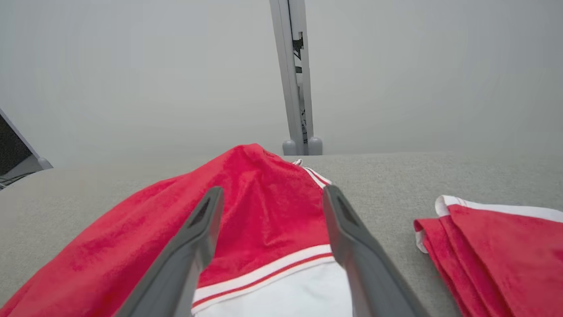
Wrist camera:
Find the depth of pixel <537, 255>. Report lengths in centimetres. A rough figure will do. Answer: Its depth is about 16 cm.
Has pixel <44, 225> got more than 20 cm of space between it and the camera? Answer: yes
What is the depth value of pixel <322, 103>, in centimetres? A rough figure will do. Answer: Estimated at 62 cm.
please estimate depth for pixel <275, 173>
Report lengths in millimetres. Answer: Looks like 251 mm.
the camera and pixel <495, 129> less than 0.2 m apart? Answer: no
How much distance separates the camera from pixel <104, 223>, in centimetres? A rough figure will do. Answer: 23 cm.
